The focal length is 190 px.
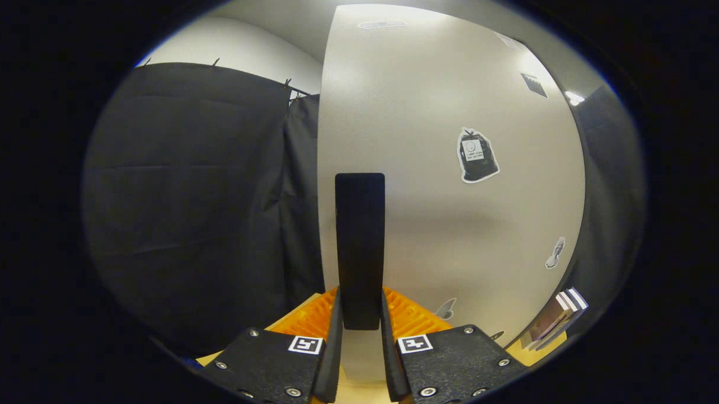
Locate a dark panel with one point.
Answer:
(607, 222)

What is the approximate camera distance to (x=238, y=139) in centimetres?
77.5

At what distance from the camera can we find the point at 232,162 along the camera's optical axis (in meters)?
0.759

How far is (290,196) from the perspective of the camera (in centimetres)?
95.5

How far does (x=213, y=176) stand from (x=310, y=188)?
488 millimetres

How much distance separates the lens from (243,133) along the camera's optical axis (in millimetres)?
792

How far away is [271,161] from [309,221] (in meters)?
0.420

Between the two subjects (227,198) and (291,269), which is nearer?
(227,198)

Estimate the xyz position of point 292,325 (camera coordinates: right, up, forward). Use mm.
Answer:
(-37, -76, 79)

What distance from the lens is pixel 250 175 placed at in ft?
2.781

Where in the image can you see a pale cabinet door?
(442, 104)

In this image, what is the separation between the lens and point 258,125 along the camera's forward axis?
86.5 centimetres

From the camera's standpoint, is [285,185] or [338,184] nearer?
[338,184]

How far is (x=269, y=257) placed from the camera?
901mm

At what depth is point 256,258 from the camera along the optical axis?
0.846 m

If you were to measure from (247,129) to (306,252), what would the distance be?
0.793 metres

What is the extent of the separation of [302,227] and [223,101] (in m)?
0.865

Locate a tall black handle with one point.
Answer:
(359, 239)

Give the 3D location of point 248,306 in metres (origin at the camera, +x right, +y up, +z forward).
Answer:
(-0.595, -0.626, 0.751)

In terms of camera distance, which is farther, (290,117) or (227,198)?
(290,117)
